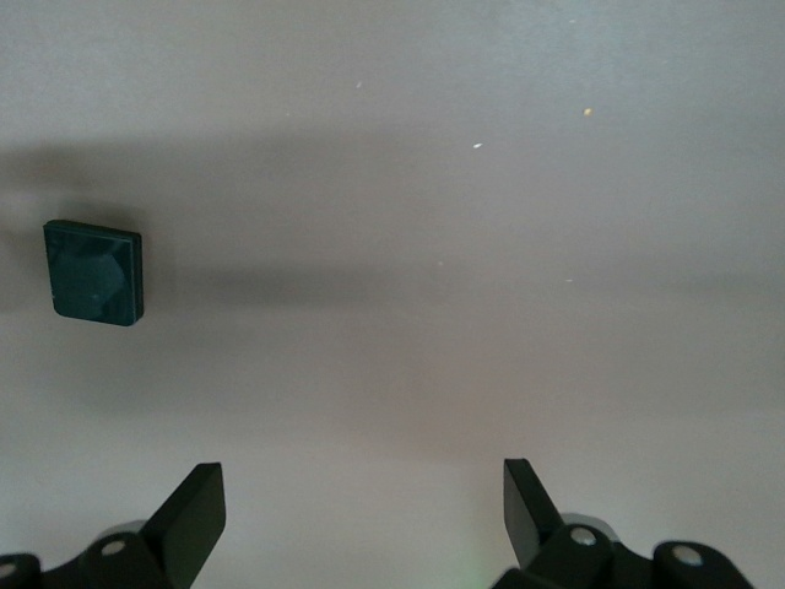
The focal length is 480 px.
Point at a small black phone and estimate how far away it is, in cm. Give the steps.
Position in the image: (93, 271)
Edges: (49, 273), (141, 273)
Size in the image = 141 - 49 = 92 px
Physical size ≈ 7.6 cm
Depth = focal length × physical size / size in the image = 480 × 7.6 / 92 = 39.7 cm
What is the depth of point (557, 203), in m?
0.38
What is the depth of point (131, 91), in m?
0.35
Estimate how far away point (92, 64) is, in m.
0.35
